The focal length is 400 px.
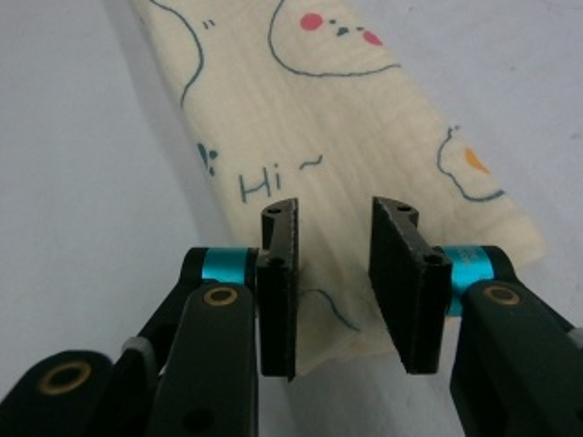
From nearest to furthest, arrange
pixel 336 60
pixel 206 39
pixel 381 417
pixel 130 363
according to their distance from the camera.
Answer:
pixel 130 363
pixel 381 417
pixel 336 60
pixel 206 39

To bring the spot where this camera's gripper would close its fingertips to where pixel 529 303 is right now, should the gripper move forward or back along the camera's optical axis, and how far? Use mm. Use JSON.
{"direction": "back", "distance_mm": 51}

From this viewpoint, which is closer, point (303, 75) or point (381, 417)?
point (381, 417)

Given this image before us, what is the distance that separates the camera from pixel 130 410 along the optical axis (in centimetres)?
5.1

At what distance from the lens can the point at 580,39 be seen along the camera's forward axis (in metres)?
0.15

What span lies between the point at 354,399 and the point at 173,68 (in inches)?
5.36

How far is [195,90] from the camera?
14.9cm

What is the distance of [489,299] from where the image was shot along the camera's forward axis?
6.2 cm

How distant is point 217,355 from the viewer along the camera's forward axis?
0.05 meters

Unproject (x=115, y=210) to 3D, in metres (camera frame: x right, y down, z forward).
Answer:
(-0.061, -0.003, 0.138)

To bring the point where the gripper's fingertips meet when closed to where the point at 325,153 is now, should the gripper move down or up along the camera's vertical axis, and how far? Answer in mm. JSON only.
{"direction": "up", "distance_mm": 26}

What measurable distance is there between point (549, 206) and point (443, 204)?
0.04 meters

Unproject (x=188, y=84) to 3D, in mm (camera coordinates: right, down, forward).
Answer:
(-39, -51, 152)

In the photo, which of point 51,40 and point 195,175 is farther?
point 51,40

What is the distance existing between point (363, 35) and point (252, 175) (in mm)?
70

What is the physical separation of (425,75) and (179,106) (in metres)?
0.10

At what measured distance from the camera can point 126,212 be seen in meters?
0.14

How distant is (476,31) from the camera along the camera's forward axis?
0.16 metres

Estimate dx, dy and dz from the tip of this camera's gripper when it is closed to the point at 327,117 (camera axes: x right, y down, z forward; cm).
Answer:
(0.2, -3.9, 1.4)

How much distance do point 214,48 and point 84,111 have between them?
0.06 meters

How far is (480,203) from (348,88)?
0.06 m

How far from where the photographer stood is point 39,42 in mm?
186

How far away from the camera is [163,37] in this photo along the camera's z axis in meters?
0.17

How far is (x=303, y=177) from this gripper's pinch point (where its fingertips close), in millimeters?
19

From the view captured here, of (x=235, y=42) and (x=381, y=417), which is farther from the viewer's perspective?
(x=235, y=42)

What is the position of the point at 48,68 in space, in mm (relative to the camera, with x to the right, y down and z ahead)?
(-109, -67, 177)

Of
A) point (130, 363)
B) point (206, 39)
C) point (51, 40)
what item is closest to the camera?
point (130, 363)
